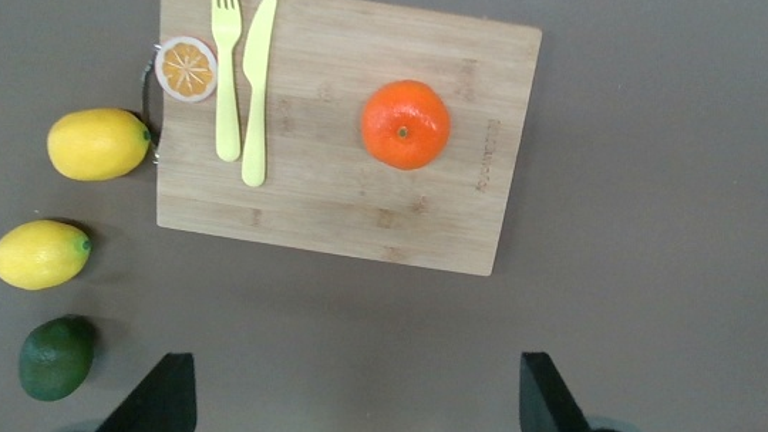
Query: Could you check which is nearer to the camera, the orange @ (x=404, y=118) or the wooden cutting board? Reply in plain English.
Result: Between the orange @ (x=404, y=118) and the wooden cutting board, the lens is nearest to the orange.
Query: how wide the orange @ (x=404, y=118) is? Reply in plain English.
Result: The real-world width of the orange @ (x=404, y=118) is close to 2.9 inches.
